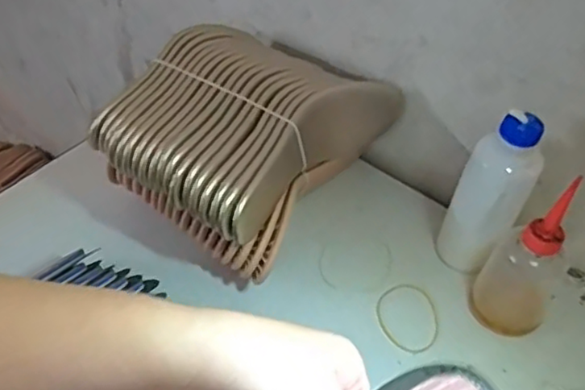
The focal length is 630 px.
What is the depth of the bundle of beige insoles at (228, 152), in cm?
63.0
